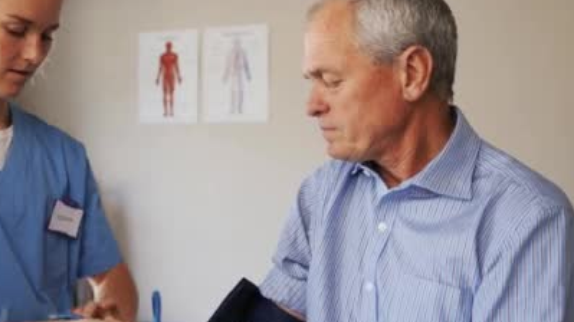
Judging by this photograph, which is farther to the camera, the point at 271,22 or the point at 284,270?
the point at 271,22

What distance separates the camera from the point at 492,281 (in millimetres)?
1091

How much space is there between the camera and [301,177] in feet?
10.6

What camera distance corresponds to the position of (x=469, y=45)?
9.80 feet

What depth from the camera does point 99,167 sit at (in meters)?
3.55

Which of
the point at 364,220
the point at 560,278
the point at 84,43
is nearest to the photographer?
the point at 560,278

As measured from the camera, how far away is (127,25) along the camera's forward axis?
11.5ft

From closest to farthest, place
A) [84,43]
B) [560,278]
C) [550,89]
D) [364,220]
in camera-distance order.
[560,278] → [364,220] → [550,89] → [84,43]

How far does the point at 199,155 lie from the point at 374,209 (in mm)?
2177

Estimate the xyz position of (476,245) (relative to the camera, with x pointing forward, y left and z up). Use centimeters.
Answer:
(114, -30, -13)

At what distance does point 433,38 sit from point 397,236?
0.34m

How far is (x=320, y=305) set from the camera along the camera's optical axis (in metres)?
1.28

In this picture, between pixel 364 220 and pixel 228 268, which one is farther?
pixel 228 268

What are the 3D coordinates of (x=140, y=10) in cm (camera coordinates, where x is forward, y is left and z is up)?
(347, 73, 75)

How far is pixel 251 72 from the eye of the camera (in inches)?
129

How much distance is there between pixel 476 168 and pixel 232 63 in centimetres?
223

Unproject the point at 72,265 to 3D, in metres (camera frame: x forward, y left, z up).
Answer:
(1.43, 0.44, -0.22)

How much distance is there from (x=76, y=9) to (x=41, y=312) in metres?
2.61

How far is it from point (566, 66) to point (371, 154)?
1.91m

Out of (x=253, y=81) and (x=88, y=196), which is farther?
(x=253, y=81)

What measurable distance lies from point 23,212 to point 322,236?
565 millimetres

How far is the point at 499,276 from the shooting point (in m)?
1.08

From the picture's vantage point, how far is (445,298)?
1.14 meters
